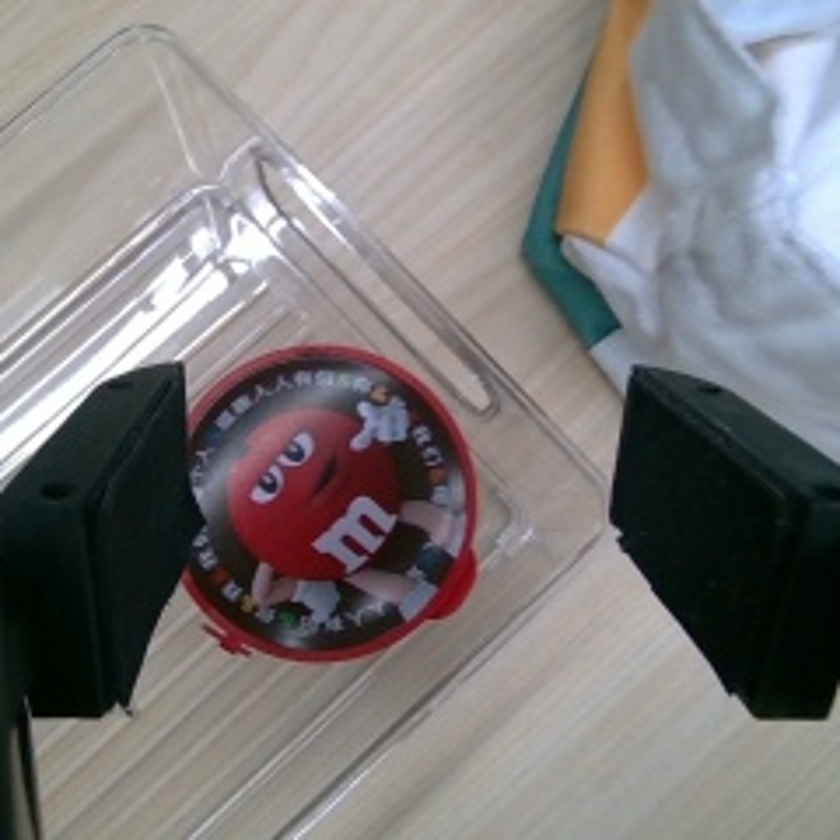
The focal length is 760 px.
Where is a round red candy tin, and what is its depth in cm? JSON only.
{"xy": [334, 484], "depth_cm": 15.3}
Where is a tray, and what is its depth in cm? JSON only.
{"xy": [127, 239], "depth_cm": 24.7}
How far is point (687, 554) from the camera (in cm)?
9.2
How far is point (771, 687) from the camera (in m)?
0.079
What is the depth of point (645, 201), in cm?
19.8
